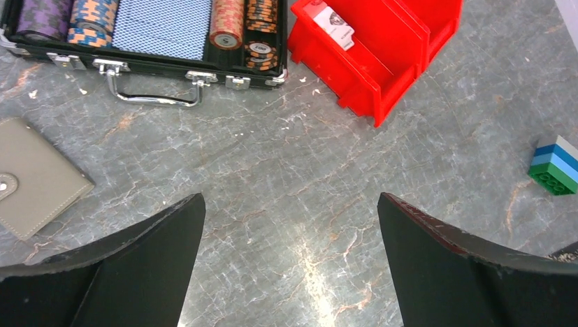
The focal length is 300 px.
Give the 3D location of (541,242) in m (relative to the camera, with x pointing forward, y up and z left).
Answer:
(0.468, -0.125, -0.401)

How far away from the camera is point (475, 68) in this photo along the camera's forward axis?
51.1 centimetres

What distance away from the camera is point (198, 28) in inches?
14.55

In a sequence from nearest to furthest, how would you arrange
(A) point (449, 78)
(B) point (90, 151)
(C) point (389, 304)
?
(B) point (90, 151), (C) point (389, 304), (A) point (449, 78)

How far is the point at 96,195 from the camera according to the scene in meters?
0.33

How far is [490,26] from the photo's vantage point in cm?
54.4

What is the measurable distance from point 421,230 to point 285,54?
1.101 feet

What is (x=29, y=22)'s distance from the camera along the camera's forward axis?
30.5 centimetres

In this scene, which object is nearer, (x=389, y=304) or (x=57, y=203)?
(x=57, y=203)

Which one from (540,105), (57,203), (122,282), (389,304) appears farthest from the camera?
(540,105)

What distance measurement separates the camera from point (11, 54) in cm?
33.8

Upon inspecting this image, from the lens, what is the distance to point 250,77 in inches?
14.27

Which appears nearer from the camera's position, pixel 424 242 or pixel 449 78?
pixel 424 242

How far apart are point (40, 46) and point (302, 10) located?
0.28 m

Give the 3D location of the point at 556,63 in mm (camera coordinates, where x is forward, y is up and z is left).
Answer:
(570, 194, -518)

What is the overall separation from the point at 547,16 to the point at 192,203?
2.596ft

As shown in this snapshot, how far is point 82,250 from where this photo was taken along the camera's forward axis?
0.08 m

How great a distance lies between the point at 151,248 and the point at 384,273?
0.36m

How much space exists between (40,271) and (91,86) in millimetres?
359

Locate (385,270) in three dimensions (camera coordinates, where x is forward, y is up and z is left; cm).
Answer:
(39.2, -14.0, -12.6)

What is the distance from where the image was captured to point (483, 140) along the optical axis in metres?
0.48

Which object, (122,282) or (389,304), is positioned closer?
(122,282)

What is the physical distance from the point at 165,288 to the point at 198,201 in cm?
4.4
